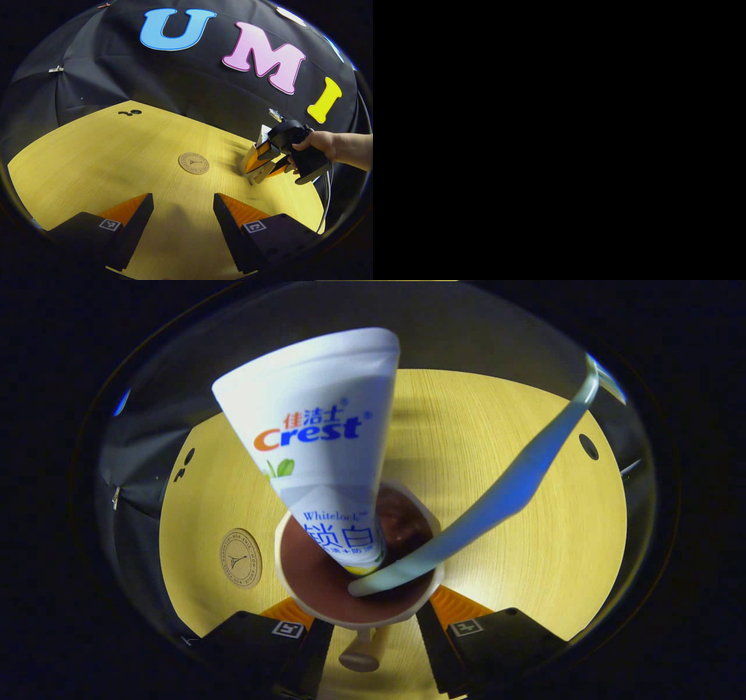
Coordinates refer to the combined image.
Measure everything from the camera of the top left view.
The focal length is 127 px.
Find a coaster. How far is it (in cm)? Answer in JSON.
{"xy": [193, 163], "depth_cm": 33.0}
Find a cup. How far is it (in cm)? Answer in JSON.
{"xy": [244, 161], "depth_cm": 34.1}
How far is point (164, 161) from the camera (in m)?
0.310
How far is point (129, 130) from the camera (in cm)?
39.0
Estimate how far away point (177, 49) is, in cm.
39.4
